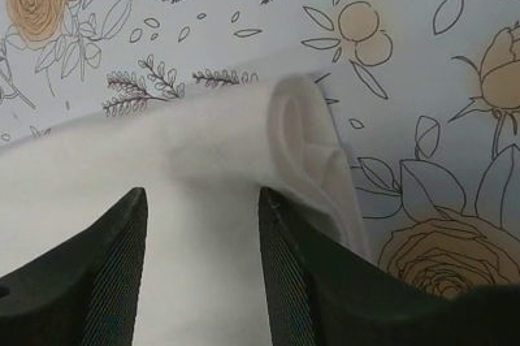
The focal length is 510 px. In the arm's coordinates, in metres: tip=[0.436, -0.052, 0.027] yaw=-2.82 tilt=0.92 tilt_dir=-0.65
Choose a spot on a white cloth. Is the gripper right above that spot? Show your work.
White cloth: at (202, 154)
Where the gripper would land: (225, 190)
Offset right in the image ≈ -0.007 m
Offset up in the image ≈ 0.012 m
Image right, in the arm's axes = (cos(yaw), sin(yaw)) = (cos(-2.82), sin(-2.82)) = (-0.949, -0.316)
Image up, in the arm's axes = (-sin(yaw), cos(yaw)) = (0.316, -0.949)
Move = offset right * image right + offset up * image up = -0.007 * (-0.949, -0.316) + 0.012 * (0.316, -0.949) = (0.010, -0.009) m
New position = tip + move = (0.436, -0.052) + (0.010, -0.009) = (0.446, -0.061) m
Length of the move = sqrt(0.010^2 + (-0.009)^2) = 0.013 m
Lined up (within 0.02 m)? 0.013 < 0.02, so yes
